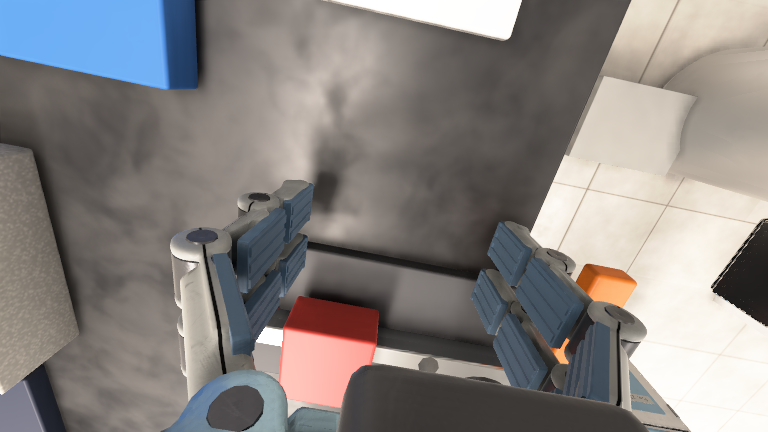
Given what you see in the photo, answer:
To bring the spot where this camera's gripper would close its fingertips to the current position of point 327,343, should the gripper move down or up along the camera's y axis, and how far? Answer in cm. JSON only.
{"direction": "down", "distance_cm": 4.9}

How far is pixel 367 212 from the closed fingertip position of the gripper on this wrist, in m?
0.04

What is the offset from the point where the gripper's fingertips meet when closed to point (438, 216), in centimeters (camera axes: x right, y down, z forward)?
(2.5, -1.8, 3.3)

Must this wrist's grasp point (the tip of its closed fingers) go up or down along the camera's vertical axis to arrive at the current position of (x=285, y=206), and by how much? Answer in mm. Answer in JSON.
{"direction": "up", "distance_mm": 22}

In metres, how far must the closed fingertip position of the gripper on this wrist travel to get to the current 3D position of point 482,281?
0.05

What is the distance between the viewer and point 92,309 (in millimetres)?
219

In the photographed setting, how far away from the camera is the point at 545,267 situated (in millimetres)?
113

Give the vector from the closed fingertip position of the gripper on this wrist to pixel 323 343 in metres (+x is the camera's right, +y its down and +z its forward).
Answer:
(-0.039, 0.049, 0.014)

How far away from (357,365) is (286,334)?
1.65 inches

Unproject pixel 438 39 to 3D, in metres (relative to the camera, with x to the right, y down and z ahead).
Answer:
(0.026, -0.084, 0.146)

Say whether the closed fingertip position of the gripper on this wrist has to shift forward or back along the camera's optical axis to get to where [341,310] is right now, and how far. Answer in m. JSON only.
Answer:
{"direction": "forward", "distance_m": 0.031}

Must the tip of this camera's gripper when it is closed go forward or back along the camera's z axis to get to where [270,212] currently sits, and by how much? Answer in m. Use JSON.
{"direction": "back", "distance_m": 0.038}

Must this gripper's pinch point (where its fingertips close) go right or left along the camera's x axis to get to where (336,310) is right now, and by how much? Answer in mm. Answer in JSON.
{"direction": "left", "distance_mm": 34}

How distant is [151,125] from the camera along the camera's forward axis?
167 millimetres

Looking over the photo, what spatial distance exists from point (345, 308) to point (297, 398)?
59 mm

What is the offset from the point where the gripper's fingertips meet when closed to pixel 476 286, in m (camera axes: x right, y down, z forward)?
(0.042, 0.019, 0.014)

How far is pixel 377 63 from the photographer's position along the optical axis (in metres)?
0.15

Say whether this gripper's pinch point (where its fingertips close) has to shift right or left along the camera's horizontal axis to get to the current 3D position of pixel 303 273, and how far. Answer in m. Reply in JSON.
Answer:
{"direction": "left", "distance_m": 0.056}

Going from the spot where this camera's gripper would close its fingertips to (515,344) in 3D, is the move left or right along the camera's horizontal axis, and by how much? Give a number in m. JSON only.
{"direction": "right", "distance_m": 0.045}

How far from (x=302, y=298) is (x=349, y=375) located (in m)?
0.05
